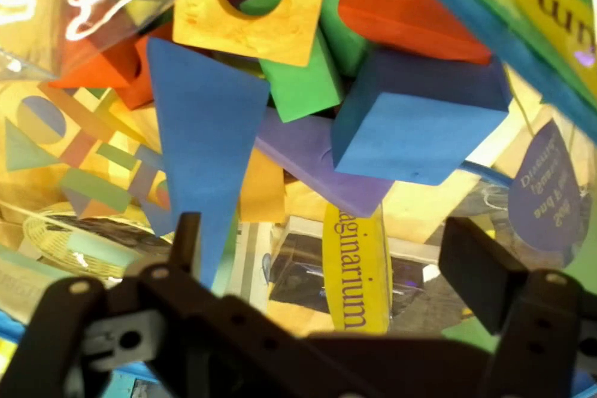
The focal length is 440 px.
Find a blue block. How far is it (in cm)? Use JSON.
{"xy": [424, 108], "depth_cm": 23.8}
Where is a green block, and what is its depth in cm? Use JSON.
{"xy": [306, 88], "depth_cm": 25.3}
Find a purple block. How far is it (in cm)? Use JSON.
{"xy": [293, 142], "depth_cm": 30.9}
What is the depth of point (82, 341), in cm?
9.3
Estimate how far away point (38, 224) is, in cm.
27.5
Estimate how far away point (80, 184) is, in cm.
30.7
